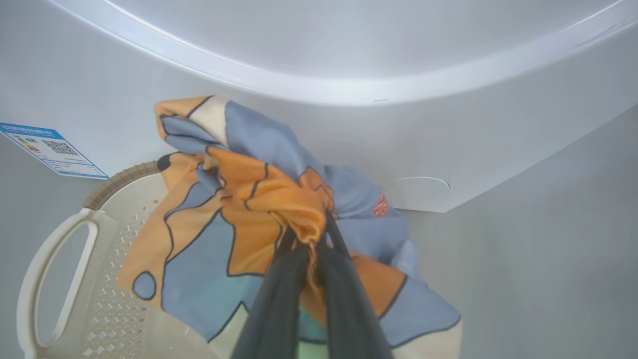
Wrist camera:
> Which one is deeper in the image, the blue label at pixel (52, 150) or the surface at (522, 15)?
The blue label at pixel (52, 150).
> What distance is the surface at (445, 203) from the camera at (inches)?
15.4 inches.
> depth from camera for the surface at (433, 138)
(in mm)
238 millimeters.
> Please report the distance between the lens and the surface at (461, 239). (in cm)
40.0 centimeters.
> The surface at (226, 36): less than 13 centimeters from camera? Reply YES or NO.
NO.
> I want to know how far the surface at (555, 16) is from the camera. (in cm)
13.8 centimeters.
